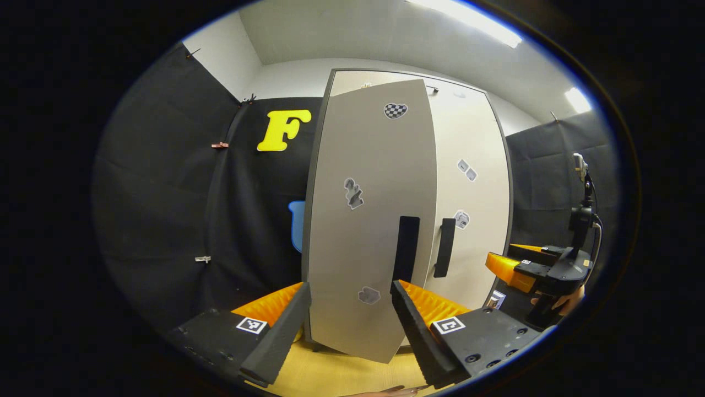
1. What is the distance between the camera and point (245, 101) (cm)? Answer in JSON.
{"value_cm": 91.8}
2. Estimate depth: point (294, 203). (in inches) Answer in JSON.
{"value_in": 34.8}
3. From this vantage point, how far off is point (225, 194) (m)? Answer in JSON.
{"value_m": 0.813}
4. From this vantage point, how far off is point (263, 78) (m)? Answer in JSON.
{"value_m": 1.047}
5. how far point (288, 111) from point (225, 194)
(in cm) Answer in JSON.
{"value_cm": 69.4}
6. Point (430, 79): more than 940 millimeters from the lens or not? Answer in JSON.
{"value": false}
